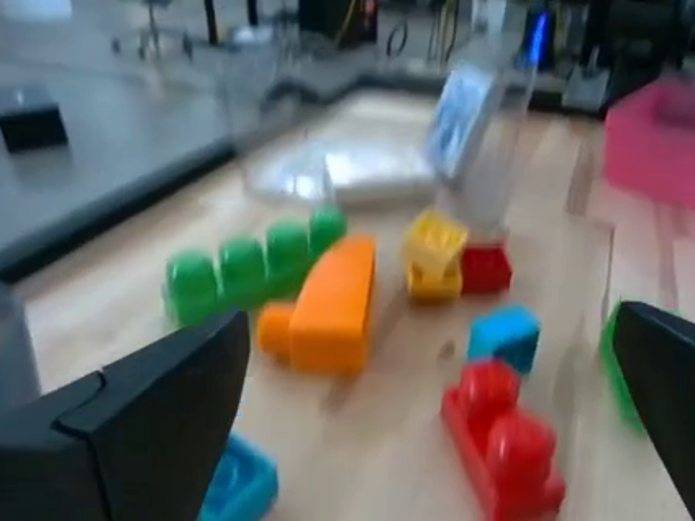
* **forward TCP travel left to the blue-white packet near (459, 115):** 400 mm
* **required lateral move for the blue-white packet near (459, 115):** Right
